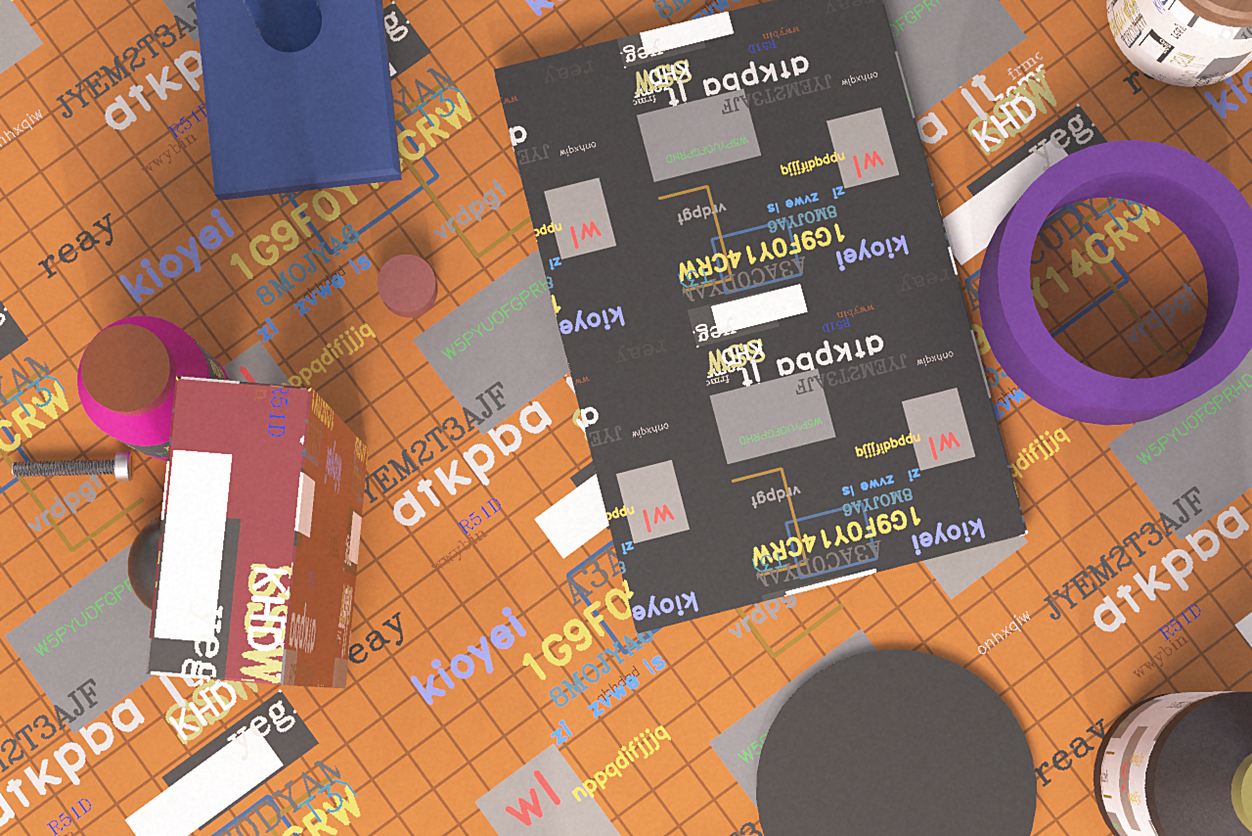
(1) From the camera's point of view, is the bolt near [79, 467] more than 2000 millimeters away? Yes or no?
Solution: no
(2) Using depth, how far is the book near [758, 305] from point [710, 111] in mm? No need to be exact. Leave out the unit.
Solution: 77
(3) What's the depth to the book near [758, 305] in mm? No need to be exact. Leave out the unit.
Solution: 961
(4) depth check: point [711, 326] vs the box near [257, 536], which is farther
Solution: point [711, 326]
